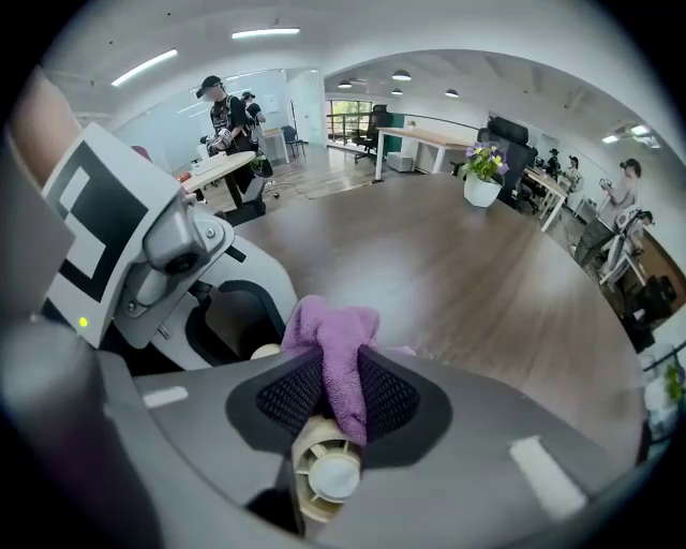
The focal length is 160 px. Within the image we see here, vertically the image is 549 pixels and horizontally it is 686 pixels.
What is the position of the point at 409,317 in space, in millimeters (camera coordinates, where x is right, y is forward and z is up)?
(74, 165, -55)

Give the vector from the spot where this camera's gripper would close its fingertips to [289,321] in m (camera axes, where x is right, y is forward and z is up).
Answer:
(-0.033, 0.008, 0.013)

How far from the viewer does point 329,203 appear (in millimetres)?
333

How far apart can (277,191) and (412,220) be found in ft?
8.314

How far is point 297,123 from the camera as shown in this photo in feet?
13.927

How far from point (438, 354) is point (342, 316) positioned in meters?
0.114

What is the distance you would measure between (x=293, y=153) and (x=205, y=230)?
4.902 metres

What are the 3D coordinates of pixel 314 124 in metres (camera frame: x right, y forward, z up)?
(-0.863, 3.990, 4.407)

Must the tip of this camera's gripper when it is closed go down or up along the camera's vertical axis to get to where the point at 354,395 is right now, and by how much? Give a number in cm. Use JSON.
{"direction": "down", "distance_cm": 2.9}

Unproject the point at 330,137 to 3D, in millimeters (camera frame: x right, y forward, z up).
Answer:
(-384, 4373, 4181)

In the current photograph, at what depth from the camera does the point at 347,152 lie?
11.995 ft

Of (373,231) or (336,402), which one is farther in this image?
(373,231)

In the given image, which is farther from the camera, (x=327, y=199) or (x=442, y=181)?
(x=442, y=181)

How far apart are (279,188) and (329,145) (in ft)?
10.672

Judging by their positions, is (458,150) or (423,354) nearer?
(423,354)

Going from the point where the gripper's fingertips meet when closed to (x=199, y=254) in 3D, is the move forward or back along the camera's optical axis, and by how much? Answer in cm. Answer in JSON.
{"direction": "back", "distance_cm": 3.5}

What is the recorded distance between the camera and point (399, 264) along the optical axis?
8.49 inches

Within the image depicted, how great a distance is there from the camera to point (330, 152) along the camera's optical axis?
12.226ft

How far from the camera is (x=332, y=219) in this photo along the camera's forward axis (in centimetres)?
29.1

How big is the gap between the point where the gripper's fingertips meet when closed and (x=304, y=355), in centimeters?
2.9

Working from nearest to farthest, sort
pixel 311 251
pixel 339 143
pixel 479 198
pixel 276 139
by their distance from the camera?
pixel 311 251 < pixel 479 198 < pixel 276 139 < pixel 339 143

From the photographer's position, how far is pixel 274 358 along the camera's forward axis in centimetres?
7.4

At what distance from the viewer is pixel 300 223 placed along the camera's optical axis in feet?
0.941

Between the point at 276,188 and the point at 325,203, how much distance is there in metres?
2.543

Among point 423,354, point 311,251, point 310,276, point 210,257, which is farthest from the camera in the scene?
point 311,251

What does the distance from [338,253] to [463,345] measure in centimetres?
19.5

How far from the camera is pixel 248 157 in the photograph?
39.49 inches
